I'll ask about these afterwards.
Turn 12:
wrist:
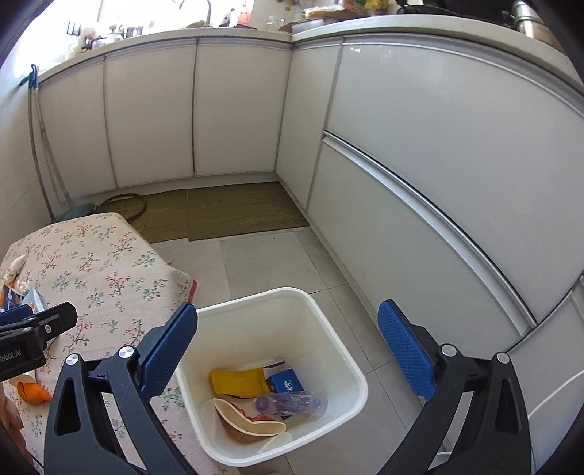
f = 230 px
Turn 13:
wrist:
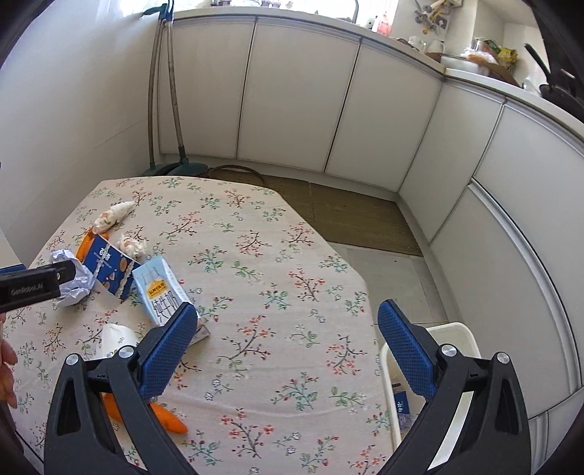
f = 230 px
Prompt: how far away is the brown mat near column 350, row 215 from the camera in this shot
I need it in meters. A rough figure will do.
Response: Roughly 0.93 m.

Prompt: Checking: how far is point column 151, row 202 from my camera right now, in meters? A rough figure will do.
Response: Roughly 0.36 m.

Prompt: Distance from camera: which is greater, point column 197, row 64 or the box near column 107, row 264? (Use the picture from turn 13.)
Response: Point column 197, row 64.

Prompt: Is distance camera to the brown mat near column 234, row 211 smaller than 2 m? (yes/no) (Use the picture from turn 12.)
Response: Yes.

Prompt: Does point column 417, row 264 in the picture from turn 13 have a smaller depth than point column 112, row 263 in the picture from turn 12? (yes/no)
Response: No.

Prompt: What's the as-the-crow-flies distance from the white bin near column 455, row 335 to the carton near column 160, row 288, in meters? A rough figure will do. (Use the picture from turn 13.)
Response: Roughly 0.48 m.

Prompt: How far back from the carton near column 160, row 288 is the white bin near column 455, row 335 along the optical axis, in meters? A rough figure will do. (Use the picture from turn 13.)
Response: Roughly 0.07 m.

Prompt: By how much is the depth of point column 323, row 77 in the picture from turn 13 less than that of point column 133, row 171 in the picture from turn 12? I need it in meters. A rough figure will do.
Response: 0.13 m.

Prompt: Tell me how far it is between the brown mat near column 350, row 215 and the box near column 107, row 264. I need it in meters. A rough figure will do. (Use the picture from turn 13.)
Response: Roughly 0.88 m.

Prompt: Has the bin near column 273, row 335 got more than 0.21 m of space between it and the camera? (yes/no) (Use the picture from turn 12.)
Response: Yes.

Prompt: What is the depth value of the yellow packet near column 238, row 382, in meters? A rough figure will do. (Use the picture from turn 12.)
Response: Roughly 0.42 m.

